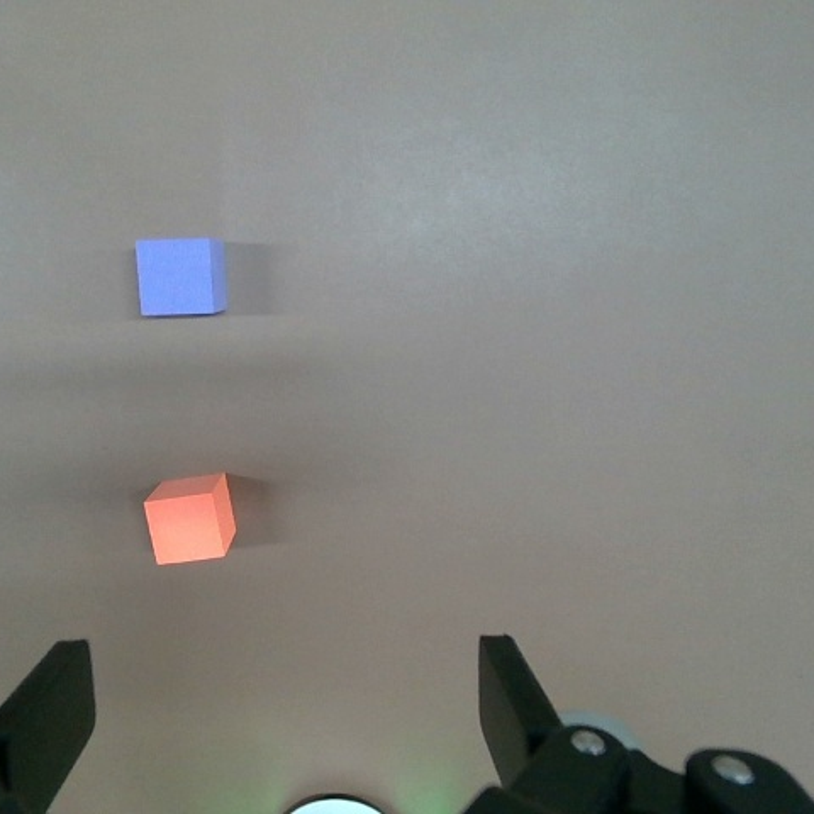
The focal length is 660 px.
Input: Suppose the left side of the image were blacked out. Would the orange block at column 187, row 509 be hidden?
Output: Yes
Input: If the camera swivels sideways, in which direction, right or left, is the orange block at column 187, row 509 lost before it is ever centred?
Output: Right
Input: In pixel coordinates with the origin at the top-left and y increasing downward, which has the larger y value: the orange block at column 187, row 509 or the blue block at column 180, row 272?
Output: The orange block
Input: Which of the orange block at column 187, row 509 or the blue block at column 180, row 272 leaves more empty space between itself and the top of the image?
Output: The orange block
